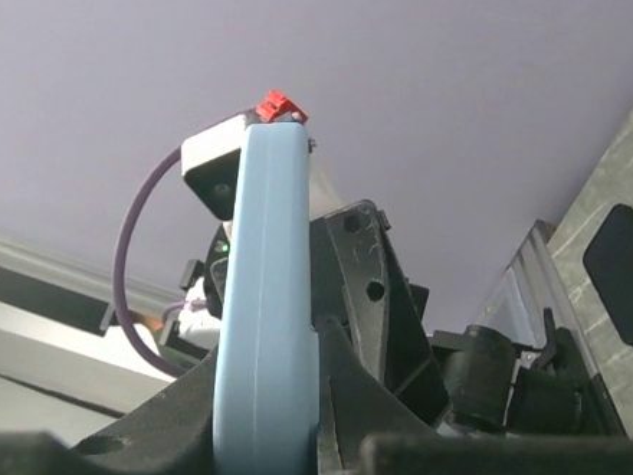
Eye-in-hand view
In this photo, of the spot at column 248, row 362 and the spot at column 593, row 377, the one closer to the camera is the spot at column 248, row 362.
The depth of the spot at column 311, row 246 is 29.6 centimetres.
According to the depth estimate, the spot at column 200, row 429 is 8.0 centimetres from the camera.
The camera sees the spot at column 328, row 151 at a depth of 78.2 centimetres.
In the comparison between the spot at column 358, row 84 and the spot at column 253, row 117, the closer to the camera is the spot at column 253, row 117.
